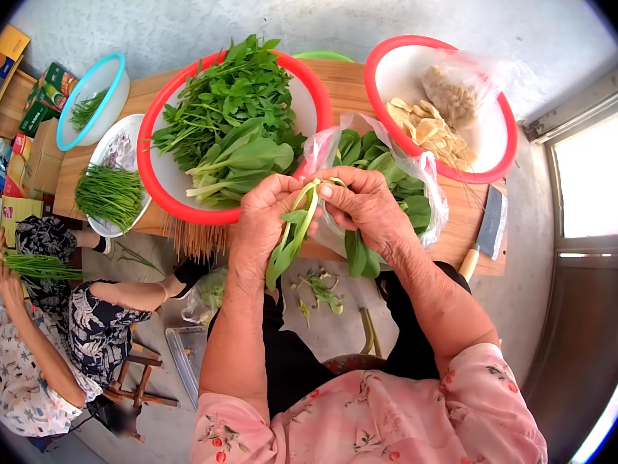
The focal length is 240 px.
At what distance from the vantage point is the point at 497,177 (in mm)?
340

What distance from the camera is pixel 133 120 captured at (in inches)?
19.94

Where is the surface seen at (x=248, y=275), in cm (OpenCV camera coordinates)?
(-6.5, 4.8, 25.0)

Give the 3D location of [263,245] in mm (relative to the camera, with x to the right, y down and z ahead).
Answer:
(-47, 14, 245)

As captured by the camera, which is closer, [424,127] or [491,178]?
[491,178]

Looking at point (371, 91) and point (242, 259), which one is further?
point (371, 91)

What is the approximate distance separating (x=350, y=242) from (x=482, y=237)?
367 mm

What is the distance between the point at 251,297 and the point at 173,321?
733 millimetres

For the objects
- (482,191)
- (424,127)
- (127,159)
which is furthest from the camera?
(127,159)

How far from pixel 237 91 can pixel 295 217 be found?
0.263m

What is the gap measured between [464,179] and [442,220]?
0.390 feet

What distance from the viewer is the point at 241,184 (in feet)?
1.153

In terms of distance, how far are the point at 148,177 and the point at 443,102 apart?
63.8 cm

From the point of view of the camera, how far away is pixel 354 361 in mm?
461

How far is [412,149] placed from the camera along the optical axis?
34.8 centimetres

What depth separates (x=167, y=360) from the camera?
29.58 inches

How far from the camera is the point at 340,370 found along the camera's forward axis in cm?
44.9

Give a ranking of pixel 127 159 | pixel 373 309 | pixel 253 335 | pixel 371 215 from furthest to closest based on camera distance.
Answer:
pixel 373 309 → pixel 127 159 → pixel 253 335 → pixel 371 215

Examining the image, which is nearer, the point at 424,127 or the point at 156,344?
the point at 424,127

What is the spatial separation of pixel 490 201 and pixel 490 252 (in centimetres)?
12.3

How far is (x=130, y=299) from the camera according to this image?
389 mm

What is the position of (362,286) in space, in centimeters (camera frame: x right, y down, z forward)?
(17.1, 17.4, 73.6)

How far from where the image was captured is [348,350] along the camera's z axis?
0.717 metres
